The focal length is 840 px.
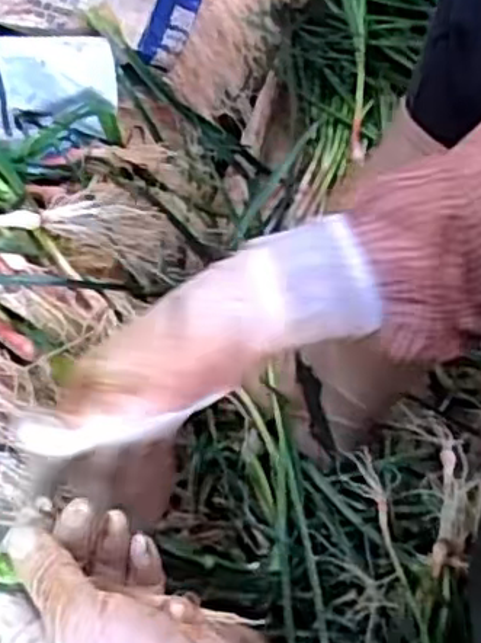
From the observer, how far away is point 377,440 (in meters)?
0.72

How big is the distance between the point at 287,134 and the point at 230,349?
1.966 ft

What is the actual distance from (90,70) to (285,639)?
17.41 inches

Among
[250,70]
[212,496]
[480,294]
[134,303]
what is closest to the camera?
[480,294]

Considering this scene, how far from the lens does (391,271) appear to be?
0.40 metres

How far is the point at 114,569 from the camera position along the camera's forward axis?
1.328 feet

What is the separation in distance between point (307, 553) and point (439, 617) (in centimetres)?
9.8

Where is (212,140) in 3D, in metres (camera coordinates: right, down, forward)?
(-0.027, -0.179, 0.808)

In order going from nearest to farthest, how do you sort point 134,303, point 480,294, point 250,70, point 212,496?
point 480,294 → point 134,303 → point 212,496 → point 250,70

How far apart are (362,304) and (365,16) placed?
55.9cm

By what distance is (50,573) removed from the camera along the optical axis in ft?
1.20

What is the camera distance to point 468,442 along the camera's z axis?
2.407 ft

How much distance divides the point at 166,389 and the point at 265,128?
22.30 inches

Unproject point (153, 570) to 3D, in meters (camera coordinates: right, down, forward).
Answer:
(-0.041, 0.114, 0.408)

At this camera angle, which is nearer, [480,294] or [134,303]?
[480,294]

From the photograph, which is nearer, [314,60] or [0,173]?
[0,173]

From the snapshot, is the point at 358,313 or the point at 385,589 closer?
the point at 358,313

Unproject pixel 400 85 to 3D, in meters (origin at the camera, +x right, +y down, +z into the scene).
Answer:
(0.165, -0.243, 0.837)

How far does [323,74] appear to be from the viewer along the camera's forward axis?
921 mm

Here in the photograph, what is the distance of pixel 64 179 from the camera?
0.62m

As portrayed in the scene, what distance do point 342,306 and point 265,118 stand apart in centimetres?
53.2

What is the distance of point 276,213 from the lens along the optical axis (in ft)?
2.80

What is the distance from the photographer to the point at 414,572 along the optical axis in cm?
61.4
